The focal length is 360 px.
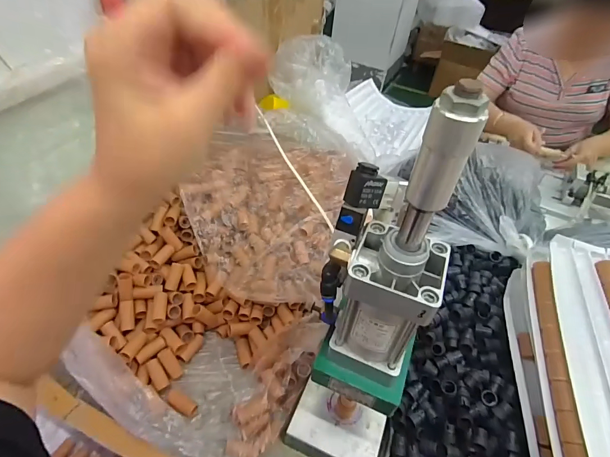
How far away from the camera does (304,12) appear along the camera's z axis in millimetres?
1106

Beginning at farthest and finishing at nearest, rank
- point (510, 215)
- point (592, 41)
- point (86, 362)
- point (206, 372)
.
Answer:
point (592, 41) > point (510, 215) > point (206, 372) > point (86, 362)

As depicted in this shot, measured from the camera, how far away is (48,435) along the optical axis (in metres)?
0.630

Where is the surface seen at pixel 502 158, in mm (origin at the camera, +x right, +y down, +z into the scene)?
(392, -139, 710)

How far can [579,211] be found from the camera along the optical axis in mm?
867

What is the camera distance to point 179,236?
662 millimetres

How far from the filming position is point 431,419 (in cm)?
51.2

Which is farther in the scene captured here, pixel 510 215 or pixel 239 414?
pixel 510 215

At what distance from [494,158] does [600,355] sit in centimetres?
39.2

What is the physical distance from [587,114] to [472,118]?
1.152 m

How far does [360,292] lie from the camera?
1.027 feet

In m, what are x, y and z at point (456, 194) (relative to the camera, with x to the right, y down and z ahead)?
(0.292, -0.066, 0.689)

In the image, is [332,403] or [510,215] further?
[510,215]

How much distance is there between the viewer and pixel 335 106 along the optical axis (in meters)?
0.866

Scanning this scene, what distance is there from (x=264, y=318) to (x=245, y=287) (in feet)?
0.216

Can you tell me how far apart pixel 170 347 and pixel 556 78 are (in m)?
1.263

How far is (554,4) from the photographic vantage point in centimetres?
97.2

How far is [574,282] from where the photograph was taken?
50.5 cm

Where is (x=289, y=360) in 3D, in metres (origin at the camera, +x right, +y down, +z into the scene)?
(-0.024, 0.204, 0.557)

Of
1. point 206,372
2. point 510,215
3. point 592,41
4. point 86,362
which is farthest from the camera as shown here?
point 592,41

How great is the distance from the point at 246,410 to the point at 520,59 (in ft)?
4.030

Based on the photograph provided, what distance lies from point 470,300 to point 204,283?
45.7 cm

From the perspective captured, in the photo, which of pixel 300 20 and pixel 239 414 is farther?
pixel 300 20
